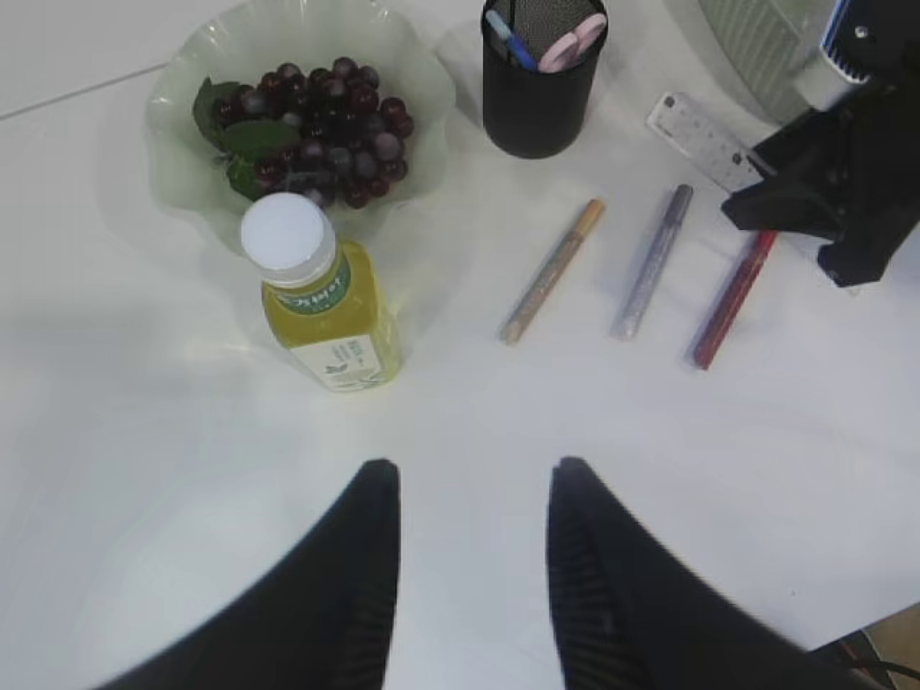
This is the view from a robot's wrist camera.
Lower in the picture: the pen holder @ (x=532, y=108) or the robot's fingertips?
The robot's fingertips.
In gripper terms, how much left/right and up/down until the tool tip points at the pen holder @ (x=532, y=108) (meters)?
0.045 meters right, 0.035 meters up.
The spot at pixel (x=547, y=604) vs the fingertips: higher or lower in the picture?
Lower.
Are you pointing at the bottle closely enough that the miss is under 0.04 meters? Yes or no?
No.
